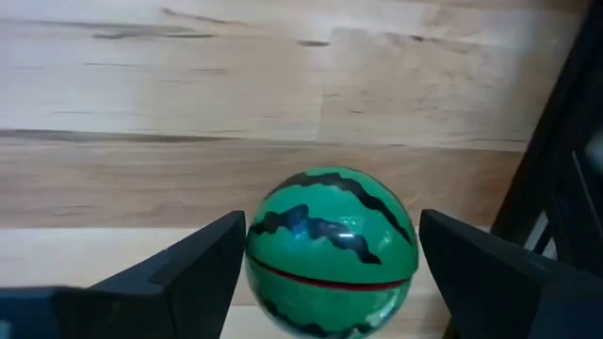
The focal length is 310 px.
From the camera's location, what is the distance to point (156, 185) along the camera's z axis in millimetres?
125

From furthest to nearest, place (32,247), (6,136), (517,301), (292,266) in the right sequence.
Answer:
(32,247)
(6,136)
(292,266)
(517,301)

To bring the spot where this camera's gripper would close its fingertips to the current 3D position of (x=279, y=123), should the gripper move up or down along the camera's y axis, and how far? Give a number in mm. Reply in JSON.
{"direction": "up", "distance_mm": 37}

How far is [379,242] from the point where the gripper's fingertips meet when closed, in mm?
24

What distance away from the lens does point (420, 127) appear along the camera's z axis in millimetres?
129

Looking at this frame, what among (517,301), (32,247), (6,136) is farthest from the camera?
(32,247)

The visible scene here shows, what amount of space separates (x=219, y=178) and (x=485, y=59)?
117mm

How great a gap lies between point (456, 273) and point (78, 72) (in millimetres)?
135

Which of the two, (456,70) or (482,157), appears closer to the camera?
(456,70)

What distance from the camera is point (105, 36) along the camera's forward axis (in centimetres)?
9.8

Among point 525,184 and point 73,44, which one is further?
point 525,184

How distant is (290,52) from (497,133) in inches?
3.88

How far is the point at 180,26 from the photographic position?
0.100m

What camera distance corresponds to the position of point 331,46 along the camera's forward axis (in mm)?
109

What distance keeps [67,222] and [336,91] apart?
0.124 metres

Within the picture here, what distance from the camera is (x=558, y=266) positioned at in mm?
65

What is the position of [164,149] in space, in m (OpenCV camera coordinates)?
(-0.055, -0.009, 0.118)

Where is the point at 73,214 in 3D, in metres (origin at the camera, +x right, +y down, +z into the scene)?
(-0.096, 0.018, 0.125)

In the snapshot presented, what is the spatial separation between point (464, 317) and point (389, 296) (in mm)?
20

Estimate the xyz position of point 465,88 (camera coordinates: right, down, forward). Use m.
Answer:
(0.065, -0.034, 0.124)

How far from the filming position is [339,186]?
0.093 meters

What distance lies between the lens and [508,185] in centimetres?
15.0

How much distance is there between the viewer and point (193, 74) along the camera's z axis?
10.7 cm

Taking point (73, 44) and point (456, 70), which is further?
point (456, 70)

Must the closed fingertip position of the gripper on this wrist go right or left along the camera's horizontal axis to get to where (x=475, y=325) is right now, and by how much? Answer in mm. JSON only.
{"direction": "right", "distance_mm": 32}

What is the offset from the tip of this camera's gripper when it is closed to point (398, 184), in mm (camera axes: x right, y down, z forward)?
(31, -13, 32)

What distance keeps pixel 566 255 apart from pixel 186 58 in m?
0.170
